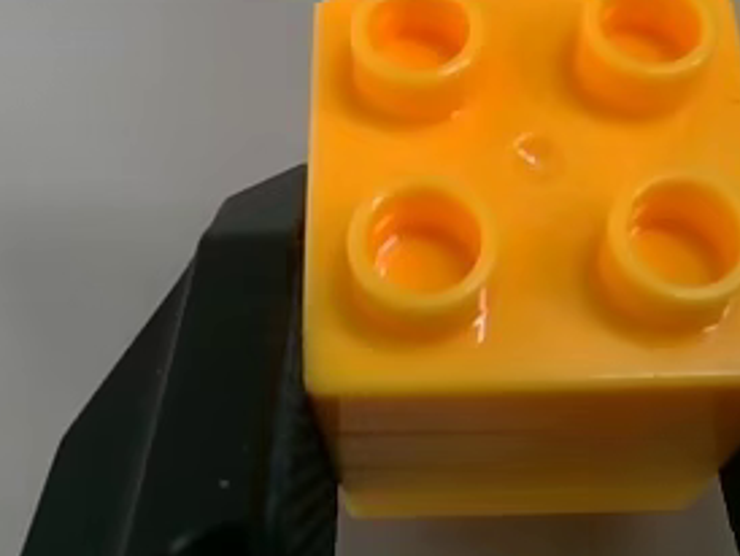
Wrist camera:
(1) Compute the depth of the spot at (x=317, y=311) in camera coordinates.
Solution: around 0.071 meters
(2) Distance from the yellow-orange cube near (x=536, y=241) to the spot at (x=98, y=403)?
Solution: around 0.031 meters
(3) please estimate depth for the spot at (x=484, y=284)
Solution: around 0.068 meters
